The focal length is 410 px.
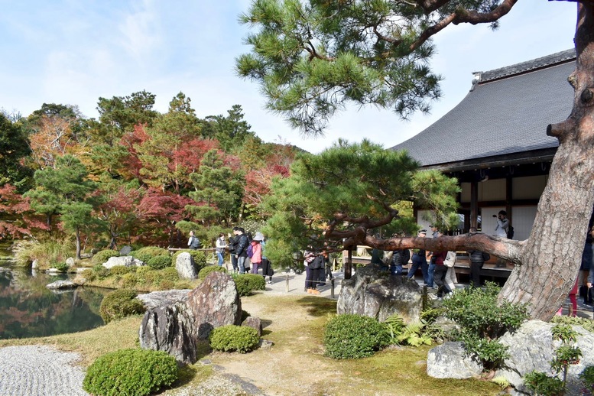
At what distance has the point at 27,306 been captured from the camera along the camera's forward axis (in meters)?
11.6

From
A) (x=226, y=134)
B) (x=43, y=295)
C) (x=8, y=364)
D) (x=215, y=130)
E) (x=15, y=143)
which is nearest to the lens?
(x=8, y=364)

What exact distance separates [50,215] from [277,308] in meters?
15.8

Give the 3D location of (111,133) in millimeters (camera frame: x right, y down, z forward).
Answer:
(-11384, -3959, 24922)

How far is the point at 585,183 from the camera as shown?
445cm

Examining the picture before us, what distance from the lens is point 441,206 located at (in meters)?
6.55

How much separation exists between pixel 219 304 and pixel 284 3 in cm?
465

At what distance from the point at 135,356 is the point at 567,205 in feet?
16.6

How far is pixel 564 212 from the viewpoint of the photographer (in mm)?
4504

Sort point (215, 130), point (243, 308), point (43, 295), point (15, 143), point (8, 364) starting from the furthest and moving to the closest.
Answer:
point (215, 130) > point (15, 143) > point (43, 295) > point (243, 308) > point (8, 364)

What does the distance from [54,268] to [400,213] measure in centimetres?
1398

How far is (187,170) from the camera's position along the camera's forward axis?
2127cm

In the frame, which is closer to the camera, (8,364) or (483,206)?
(8,364)

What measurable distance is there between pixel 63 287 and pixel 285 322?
31.9ft

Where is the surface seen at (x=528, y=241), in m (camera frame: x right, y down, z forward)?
(2.73, 0.51, 4.80)

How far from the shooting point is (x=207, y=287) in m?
6.85

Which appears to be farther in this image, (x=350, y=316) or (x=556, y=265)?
(x=350, y=316)

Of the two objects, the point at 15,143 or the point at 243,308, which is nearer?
the point at 243,308

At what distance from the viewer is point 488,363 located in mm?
4633

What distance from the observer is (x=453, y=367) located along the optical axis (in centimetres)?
462

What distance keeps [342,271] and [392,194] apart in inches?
392

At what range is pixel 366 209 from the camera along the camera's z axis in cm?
537

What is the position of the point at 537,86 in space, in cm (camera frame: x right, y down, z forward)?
(765, -353, 1291)
